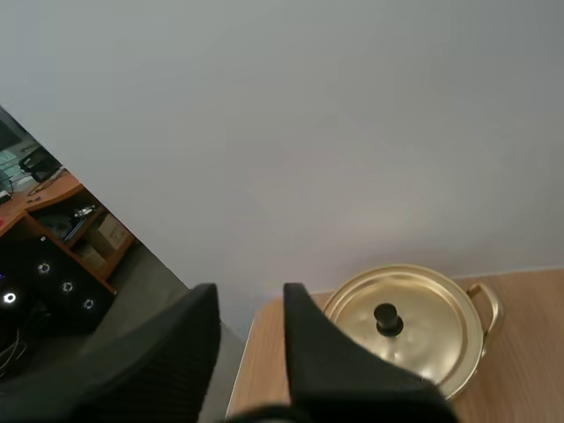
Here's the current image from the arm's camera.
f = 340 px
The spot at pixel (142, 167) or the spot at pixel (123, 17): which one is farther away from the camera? the spot at pixel (142, 167)
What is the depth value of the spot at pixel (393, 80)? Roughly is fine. about 0.30 metres
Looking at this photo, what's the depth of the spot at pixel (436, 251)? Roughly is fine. about 0.43 metres
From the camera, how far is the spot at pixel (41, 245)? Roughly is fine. about 1.76 metres
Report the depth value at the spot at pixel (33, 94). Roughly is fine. about 0.37 metres
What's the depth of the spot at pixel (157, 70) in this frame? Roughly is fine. about 0.32 metres
